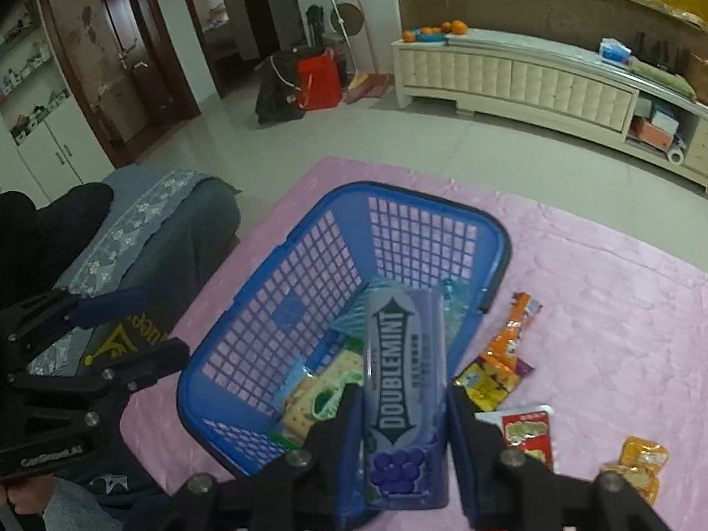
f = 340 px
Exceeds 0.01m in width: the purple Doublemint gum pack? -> Yep.
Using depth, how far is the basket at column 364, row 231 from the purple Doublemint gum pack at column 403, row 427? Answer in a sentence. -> The distance separating the basket at column 364, row 231 and the purple Doublemint gum pack at column 403, row 427 is roughly 0.265m.
